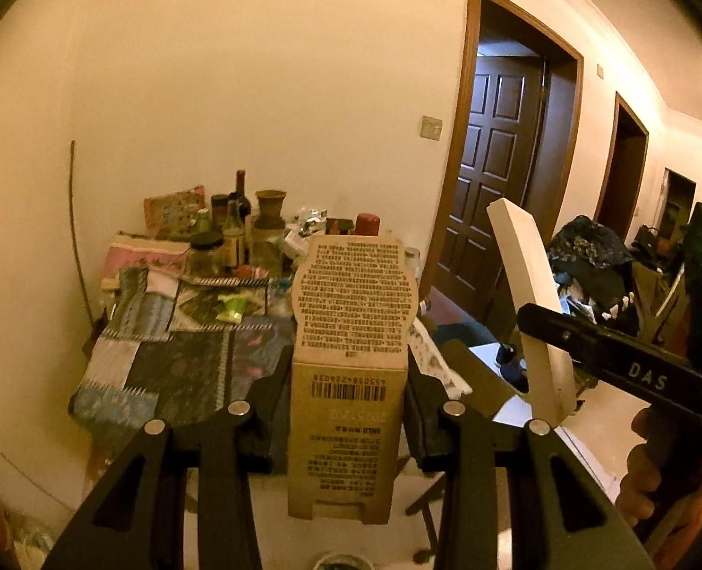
Which has the larger distance to the camera, the spot at (433,412) or the dark door at (497,164)? Answer: the dark door at (497,164)
How far is the brown cardboard box at (351,353) from me, looking through this camera? Answer: 10.1cm
Estimate depth: the patchwork table at (167,353). Answer: 48.3cm
Less than 22cm from the camera: is that where the spot at (343,496) is? Return a boolean. Answer: true
